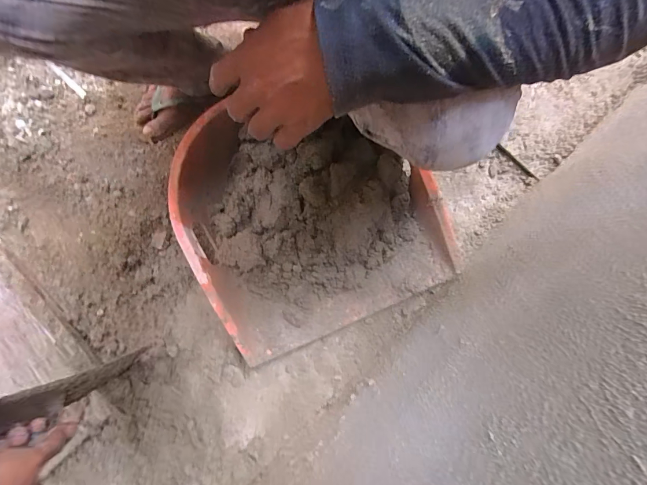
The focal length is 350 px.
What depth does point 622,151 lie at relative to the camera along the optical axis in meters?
0.470

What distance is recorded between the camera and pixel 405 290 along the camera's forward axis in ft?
1.936

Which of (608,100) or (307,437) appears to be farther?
(608,100)

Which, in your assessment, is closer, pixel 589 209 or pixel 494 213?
pixel 589 209

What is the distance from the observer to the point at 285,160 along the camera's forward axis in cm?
57.4

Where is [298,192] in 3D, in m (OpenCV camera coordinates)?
(-0.043, -0.084, 0.568)

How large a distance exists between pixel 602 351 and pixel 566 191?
36.8 centimetres

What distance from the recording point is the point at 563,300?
0.304 meters

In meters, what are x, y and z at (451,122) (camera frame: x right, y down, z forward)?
(0.109, -0.104, 0.303)

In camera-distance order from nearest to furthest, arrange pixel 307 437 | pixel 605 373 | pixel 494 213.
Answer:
pixel 605 373
pixel 307 437
pixel 494 213

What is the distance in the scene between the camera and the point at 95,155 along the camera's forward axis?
68.2 centimetres

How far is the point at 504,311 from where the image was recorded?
0.373 meters

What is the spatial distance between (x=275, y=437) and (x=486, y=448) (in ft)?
1.364

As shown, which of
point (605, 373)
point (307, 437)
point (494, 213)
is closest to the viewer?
point (605, 373)

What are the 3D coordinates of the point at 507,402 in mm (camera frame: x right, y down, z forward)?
(126, 110, 257)

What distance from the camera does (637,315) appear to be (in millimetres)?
229

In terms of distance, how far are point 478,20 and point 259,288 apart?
48.7cm

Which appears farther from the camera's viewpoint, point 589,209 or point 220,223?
point 220,223

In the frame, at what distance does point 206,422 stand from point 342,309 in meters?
0.280

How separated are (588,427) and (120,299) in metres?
0.673

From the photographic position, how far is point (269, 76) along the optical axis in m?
0.241

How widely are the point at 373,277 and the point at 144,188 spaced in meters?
0.477

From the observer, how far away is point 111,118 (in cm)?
69.9
